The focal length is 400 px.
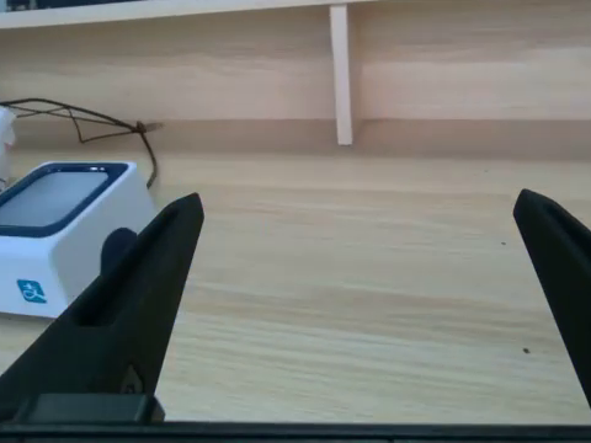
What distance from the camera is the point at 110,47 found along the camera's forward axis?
24.80 inches

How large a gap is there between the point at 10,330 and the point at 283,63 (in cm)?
43.1

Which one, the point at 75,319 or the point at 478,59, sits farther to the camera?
the point at 478,59

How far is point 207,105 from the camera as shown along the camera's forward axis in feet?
2.069

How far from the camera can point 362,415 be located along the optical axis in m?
0.197

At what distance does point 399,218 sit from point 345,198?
6.1cm

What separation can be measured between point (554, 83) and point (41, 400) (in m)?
0.551

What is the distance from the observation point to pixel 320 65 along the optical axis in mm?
539

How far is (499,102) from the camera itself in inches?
19.02

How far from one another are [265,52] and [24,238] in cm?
39.7

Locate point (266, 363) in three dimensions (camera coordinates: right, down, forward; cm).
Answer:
(-1.6, 8.0, 23.1)

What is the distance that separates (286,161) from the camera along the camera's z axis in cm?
46.8

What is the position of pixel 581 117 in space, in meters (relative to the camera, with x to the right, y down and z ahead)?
(0.343, -0.125, 0.457)

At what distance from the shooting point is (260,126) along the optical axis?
58.5cm

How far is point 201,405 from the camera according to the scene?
21.6 cm

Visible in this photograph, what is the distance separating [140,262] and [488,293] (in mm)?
221

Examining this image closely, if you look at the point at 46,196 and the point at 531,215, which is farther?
the point at 46,196

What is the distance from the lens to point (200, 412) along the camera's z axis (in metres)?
0.213

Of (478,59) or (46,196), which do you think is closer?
(46,196)

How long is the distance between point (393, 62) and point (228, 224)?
31.0 centimetres

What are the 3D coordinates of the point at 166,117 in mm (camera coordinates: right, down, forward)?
(-201, -165, 665)

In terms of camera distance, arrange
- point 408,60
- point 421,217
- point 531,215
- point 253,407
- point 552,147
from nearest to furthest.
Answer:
point 531,215 < point 253,407 < point 421,217 < point 552,147 < point 408,60

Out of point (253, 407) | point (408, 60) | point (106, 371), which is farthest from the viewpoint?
point (408, 60)
